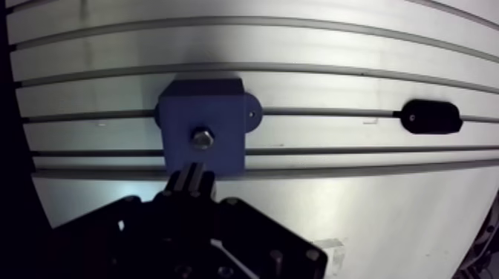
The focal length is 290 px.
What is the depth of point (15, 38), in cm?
25.1
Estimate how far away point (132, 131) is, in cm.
31.6
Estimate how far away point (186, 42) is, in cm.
27.9
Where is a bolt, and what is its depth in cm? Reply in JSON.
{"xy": [201, 138], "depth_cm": 24.3}
